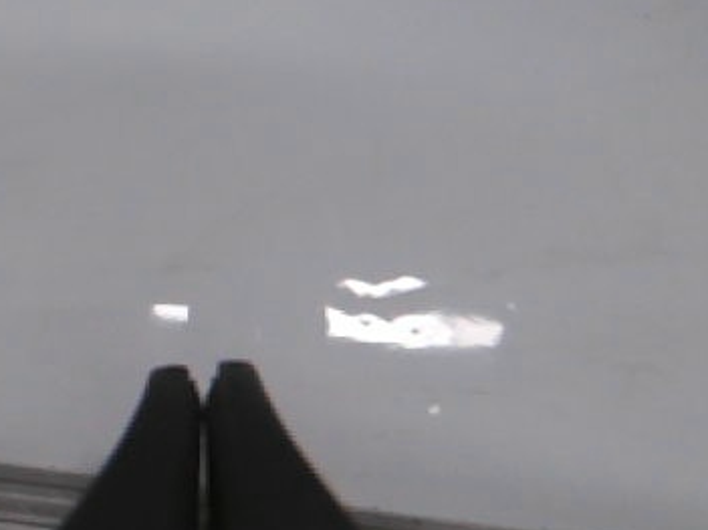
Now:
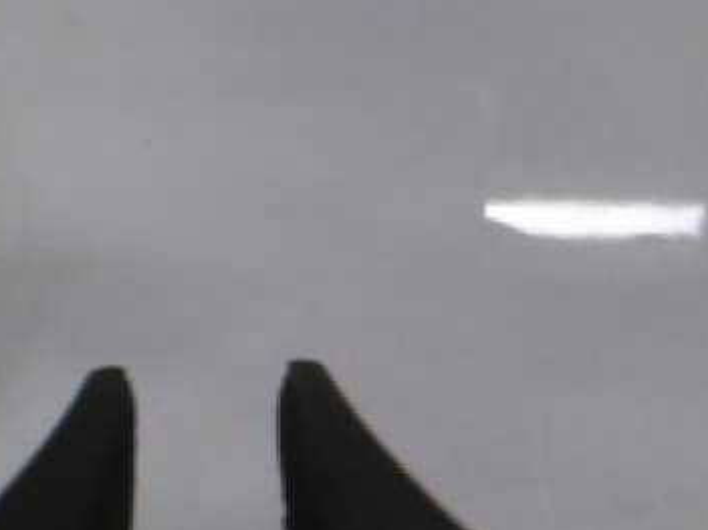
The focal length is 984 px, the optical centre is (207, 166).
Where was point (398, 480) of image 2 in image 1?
on the gripper
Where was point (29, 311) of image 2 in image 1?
out of view
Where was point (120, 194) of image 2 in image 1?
out of view
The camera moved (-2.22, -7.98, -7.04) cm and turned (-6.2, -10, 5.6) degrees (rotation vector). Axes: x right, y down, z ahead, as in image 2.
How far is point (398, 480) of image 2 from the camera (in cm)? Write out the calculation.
In image 1: it moves with the camera, so can't triangulate
Estimated depth ≈ 9.1 cm
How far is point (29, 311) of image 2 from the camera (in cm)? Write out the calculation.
In image 1: out of view, so can't triangulate
Estimated depth ≈ 25.1 cm
